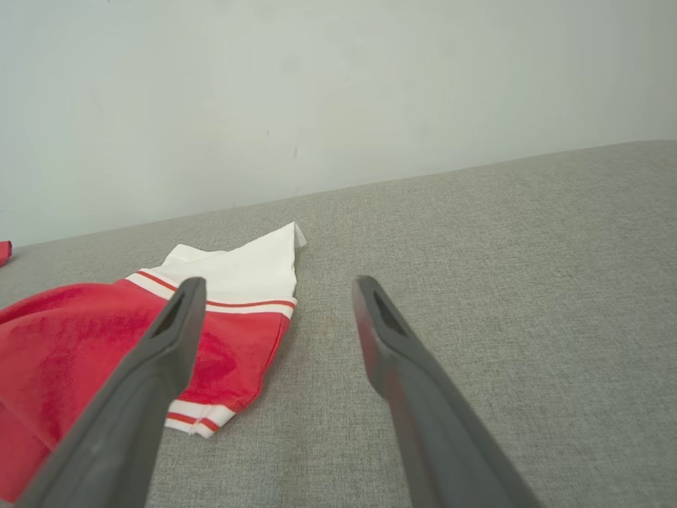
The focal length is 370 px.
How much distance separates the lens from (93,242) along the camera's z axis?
15.60 inches

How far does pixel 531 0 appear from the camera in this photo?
0.425 metres

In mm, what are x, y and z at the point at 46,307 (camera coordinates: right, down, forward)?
(-170, 31, 193)

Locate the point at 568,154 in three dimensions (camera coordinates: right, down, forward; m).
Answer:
(0.232, -0.102, 0.400)

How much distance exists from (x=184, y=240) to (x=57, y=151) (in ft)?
1.184

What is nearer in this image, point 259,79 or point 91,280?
point 91,280

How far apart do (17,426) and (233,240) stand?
20.7 cm

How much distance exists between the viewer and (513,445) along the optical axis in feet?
0.545

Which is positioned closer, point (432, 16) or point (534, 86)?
point (432, 16)

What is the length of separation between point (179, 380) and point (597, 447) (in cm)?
17.2

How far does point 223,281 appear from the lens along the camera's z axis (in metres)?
0.259

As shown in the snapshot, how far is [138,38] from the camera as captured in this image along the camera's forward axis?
1.418 ft

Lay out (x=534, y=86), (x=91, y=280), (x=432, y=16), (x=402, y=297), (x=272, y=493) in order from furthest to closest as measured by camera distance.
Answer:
(x=534, y=86) → (x=432, y=16) → (x=91, y=280) → (x=402, y=297) → (x=272, y=493)

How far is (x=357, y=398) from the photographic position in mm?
190

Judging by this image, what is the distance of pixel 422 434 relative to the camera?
0.070 metres

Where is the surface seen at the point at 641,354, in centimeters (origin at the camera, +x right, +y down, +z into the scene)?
(14.5, 4.8, 19.2)

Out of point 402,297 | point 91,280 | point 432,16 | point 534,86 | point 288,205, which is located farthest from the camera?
point 534,86

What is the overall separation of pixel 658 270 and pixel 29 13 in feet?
2.267

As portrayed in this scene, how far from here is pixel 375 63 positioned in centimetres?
46.0

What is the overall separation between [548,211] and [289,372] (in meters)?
0.230

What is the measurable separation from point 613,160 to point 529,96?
16.9 centimetres

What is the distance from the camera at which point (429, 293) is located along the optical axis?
9.47 inches
